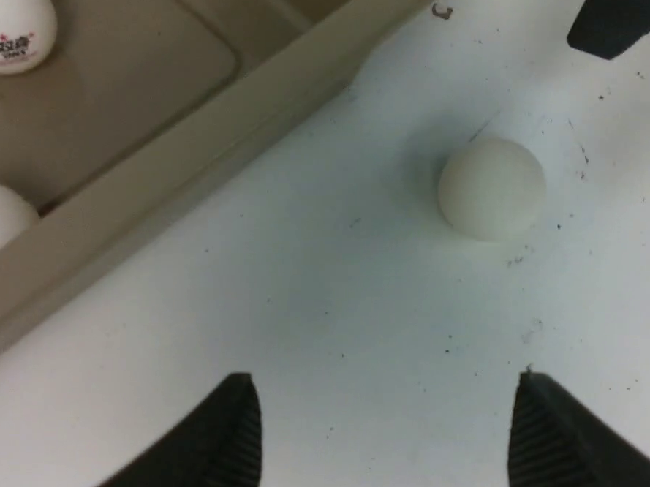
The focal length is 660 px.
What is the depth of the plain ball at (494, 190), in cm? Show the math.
Physical span ~ 4.1 cm
Edge pixels: (442, 173), (542, 206)
Span in pixels = sqrt((542 - 442)**2 + (206 - 173)**2) = 105 px
Depth = focal length * physical span / span in pixels = 660 * 4.1 / 105 = 25.8 cm
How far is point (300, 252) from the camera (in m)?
0.267
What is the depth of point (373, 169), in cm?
29.2
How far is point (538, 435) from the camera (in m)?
0.103
